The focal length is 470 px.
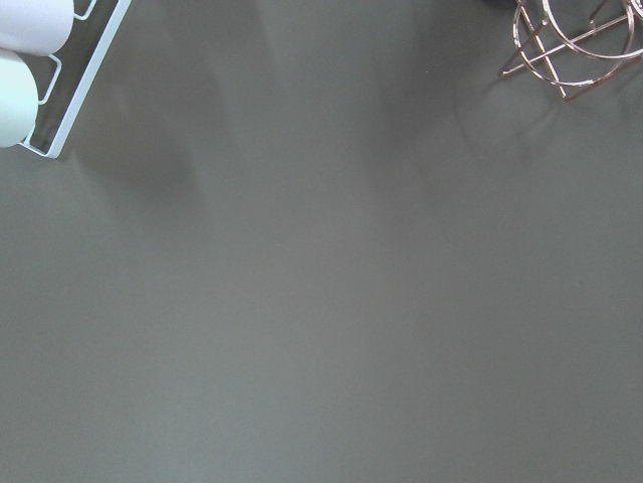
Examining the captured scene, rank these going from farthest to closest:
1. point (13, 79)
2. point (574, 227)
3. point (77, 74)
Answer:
point (77, 74), point (574, 227), point (13, 79)

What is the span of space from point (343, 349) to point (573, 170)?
261 mm

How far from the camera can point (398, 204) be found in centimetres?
42.7

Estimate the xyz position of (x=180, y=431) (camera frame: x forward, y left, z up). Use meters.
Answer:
(0.452, 0.137, -0.181)

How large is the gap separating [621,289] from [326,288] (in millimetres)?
263

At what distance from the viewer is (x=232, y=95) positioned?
0.435 meters

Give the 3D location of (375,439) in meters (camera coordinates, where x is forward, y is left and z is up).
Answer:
(0.437, -0.050, -0.182)

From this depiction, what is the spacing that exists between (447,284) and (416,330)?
51 millimetres

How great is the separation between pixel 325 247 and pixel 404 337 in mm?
111

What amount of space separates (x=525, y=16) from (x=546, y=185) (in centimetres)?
14.9

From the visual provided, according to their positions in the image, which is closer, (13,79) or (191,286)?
(13,79)

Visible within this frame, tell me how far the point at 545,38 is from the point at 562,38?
129 mm

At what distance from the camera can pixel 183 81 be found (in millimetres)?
438

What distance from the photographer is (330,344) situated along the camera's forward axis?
43.7cm

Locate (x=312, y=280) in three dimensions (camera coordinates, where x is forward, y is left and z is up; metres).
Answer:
(0.436, 0.008, -0.034)

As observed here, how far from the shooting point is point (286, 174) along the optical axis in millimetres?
434

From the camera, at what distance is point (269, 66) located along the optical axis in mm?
431

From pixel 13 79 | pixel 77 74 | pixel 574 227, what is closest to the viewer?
pixel 13 79

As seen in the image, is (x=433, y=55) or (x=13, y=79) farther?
(x=433, y=55)

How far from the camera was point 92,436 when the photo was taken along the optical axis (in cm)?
46.1

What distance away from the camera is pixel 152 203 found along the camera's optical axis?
1.461 feet

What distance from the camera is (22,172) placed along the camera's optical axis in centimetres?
45.5

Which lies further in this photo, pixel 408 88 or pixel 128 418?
pixel 128 418
